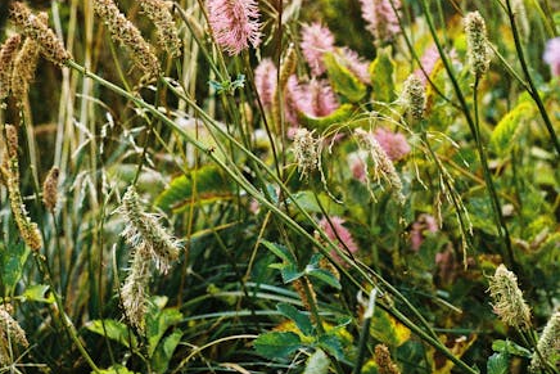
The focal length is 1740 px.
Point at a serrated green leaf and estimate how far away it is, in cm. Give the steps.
Position in the image: (194, 189)
Edge pixels: (154, 203), (226, 179)
Span in pixels = sqrt((226 - 154)**2 + (203 - 179)**2) = 76 px
Real span ~ 5.1 cm
Depth = focal length * real span / span in pixels = 1740 * 5.1 / 76 = 116.8 cm
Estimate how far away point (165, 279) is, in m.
1.239
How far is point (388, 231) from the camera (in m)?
1.176
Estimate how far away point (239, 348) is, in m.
1.181
